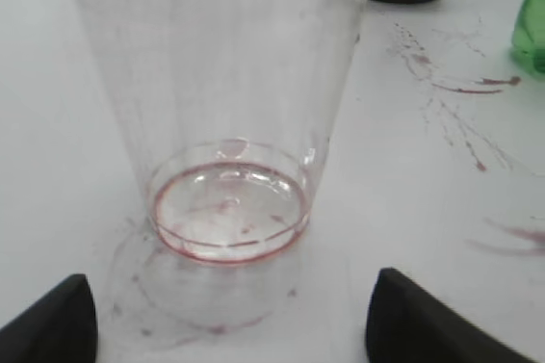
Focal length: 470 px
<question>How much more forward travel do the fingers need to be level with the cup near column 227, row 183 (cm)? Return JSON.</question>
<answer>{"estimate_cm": 5.3}</answer>
